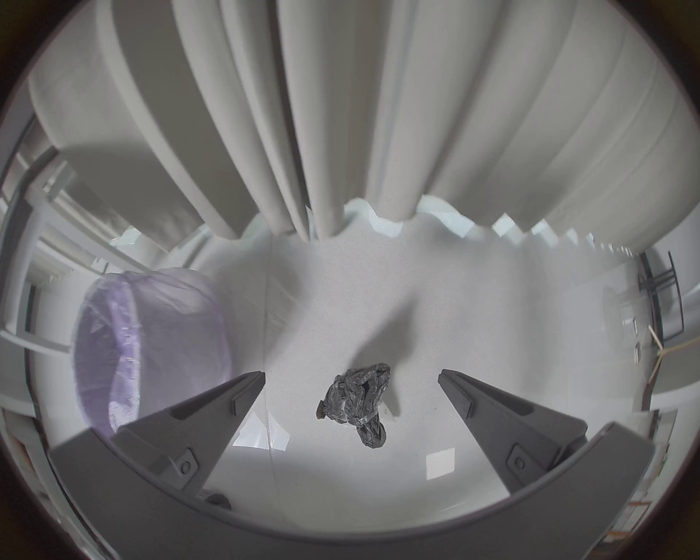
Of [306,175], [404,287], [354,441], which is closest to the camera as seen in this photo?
[306,175]

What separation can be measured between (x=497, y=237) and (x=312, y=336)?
0.57m

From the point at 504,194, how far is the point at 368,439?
1.688ft

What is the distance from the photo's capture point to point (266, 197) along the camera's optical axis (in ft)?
0.97

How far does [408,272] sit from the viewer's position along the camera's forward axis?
415 mm

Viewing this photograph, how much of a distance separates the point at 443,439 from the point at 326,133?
55.4 centimetres

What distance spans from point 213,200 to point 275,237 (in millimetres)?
170

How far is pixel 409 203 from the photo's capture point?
37.4 centimetres

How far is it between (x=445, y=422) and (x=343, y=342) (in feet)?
0.88

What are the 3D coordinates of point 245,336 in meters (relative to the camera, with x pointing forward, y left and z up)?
(0.358, 0.217, -0.118)

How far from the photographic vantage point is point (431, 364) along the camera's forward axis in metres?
0.34

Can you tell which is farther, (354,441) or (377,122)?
(354,441)

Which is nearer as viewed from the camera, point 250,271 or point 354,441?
point 354,441

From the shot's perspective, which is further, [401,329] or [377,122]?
[401,329]

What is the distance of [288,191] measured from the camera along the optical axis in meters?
0.26

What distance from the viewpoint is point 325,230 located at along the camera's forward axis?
385mm

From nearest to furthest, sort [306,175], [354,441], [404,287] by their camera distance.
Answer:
[306,175] < [354,441] < [404,287]

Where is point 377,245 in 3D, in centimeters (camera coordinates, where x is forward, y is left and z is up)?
(43.7, -6.6, 8.2)

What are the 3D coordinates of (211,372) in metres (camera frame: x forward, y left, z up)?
(0.207, 0.188, -0.125)

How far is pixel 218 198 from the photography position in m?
0.30

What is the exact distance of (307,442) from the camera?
28.4cm

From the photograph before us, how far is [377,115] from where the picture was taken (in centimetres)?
24.0

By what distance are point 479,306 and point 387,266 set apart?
24.0 cm
